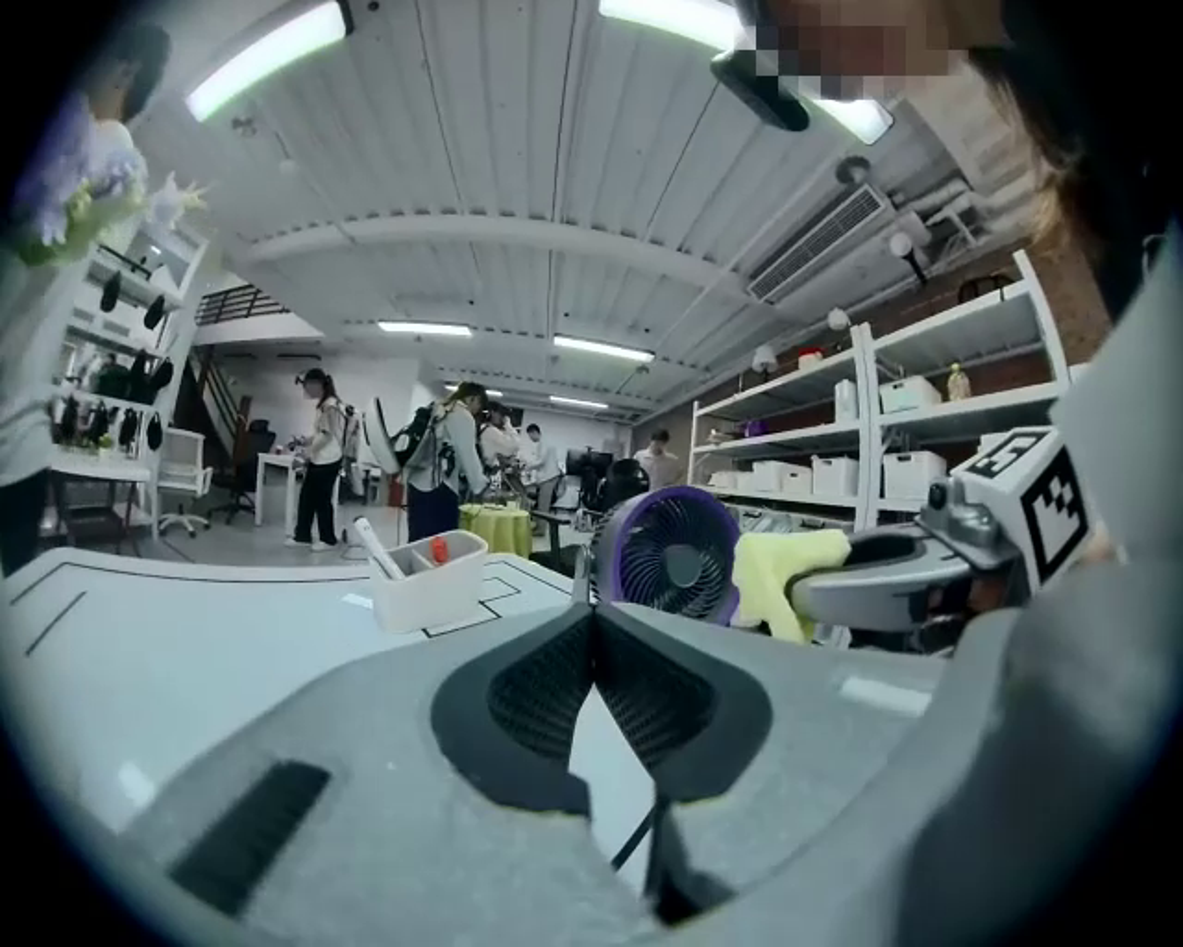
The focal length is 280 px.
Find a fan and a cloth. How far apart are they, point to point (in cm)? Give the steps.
Fan: at (668, 544), depth ≈ 25.2 cm
Cloth: at (503, 528), depth ≈ 171.2 cm
Gap across the image ≈ 71.5 cm
Depth gap = 171.2 − 25.2 = 146.0 cm
Straight-line distance = √(gap across the image² + depth gap²) = √(71.5² + 146.0²) = 162.6 cm
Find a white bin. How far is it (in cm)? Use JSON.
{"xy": [433, 596], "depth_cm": 26.1}
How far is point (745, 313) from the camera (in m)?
2.603
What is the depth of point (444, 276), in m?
2.463
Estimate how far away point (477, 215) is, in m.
1.683
